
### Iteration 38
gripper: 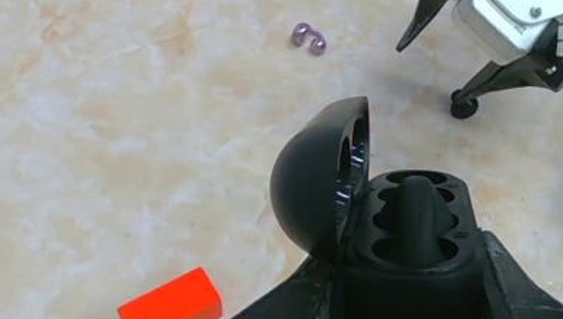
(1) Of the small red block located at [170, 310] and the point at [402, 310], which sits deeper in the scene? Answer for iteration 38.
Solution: The farther one is the small red block located at [170, 310].
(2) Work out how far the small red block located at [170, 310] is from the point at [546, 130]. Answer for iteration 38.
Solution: That's roughly 31.3 cm.

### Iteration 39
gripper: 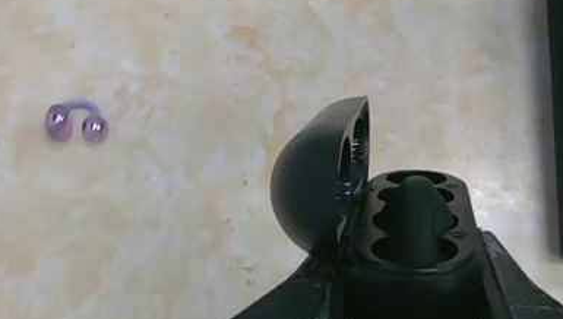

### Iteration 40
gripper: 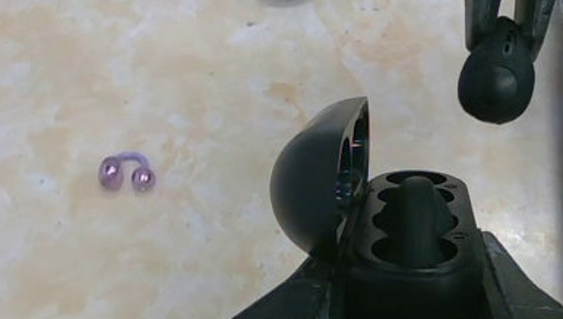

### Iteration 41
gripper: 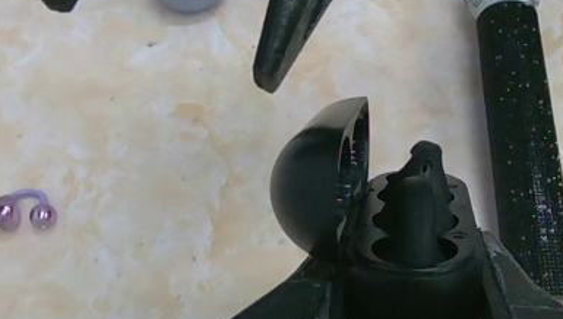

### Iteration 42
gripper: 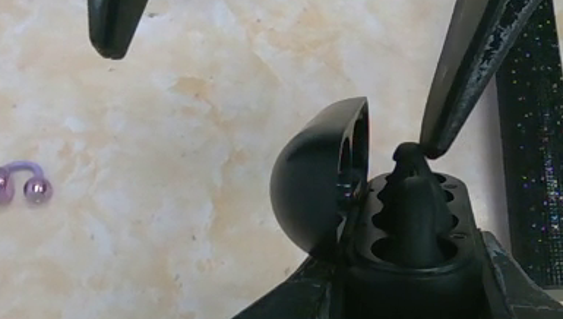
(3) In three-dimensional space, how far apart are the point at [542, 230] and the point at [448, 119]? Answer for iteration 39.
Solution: It comes to 8.2 cm.
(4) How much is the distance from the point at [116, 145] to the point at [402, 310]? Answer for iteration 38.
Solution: About 38.8 cm apart.
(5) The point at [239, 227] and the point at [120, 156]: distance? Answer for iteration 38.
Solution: roughly 9.9 cm
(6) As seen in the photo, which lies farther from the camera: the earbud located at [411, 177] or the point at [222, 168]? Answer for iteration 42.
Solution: Farther: the point at [222, 168]
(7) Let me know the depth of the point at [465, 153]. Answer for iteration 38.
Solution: 46.4 cm.
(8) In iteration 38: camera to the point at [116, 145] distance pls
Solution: 46.3 cm or so.
